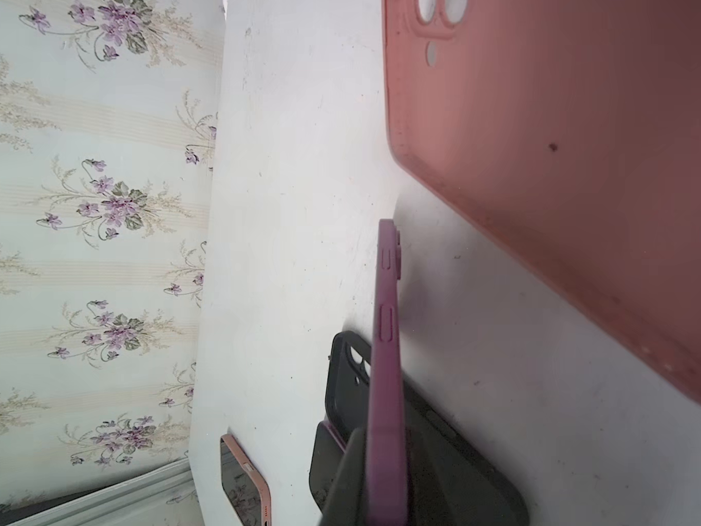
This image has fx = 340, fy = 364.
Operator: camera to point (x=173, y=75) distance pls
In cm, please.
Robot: 51.2 cm
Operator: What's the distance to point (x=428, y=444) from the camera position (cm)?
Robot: 19.1 cm
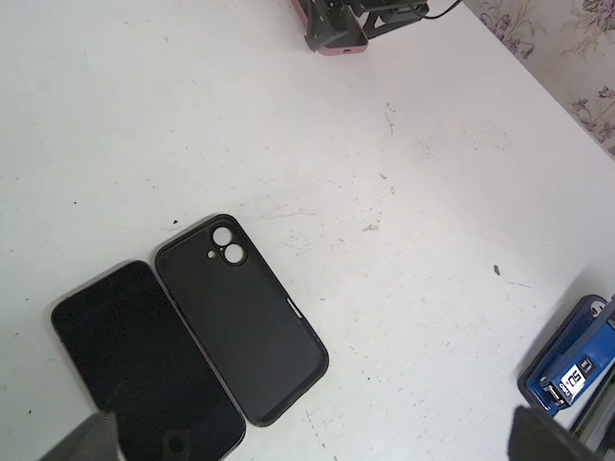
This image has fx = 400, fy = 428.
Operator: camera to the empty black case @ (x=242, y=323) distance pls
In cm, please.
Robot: 32.5 cm
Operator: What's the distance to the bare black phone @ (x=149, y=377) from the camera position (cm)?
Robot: 29.2 cm
